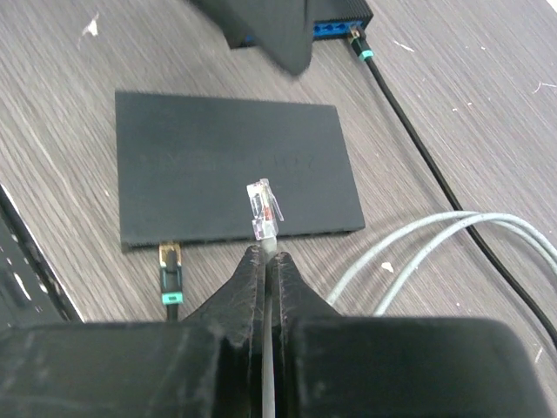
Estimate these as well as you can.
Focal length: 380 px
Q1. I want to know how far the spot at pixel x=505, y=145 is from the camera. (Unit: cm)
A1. About 38.7 centimeters

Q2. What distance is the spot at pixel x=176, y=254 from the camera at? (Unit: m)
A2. About 0.220 meters

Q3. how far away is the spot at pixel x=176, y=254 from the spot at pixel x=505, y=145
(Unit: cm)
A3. About 35.1 centimeters

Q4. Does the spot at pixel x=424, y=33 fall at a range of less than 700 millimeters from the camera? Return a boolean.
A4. True

